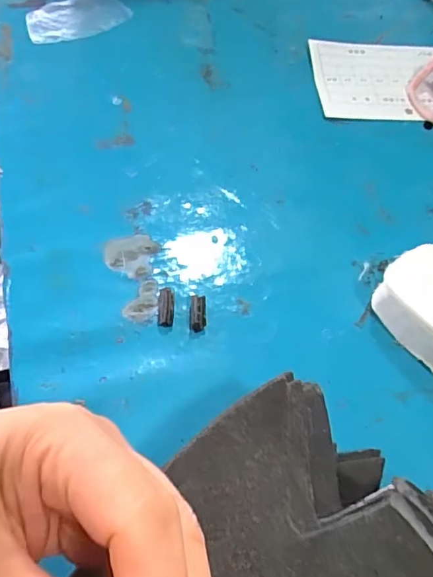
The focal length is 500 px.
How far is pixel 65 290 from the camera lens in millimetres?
321

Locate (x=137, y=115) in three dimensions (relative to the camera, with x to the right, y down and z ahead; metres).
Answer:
(-0.063, -0.136, 0.388)

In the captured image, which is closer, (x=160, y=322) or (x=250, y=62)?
(x=160, y=322)

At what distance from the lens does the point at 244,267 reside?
0.341m

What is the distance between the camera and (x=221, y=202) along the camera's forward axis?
358 millimetres

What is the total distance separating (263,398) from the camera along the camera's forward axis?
0.749ft

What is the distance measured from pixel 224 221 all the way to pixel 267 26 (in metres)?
0.196

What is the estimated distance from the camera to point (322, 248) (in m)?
0.352

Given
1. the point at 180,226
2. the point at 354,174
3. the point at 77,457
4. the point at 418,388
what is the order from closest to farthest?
the point at 77,457 → the point at 418,388 → the point at 180,226 → the point at 354,174

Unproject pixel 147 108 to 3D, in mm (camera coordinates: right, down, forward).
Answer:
(-55, -144, 391)

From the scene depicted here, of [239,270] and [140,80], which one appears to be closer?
[239,270]

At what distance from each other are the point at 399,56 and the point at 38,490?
0.443 metres

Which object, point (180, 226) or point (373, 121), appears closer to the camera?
point (180, 226)

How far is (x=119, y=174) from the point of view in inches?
14.47

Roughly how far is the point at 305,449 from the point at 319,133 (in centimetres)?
25.9

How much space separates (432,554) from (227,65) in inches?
14.54

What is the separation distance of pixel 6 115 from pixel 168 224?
0.520 feet

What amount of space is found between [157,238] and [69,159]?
0.320 ft

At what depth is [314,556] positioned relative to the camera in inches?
8.09

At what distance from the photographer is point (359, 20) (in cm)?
45.4

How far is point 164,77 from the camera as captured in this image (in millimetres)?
402

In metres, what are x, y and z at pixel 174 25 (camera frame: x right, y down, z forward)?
(-0.037, -0.230, 0.430)

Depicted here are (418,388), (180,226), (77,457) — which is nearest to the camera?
(77,457)
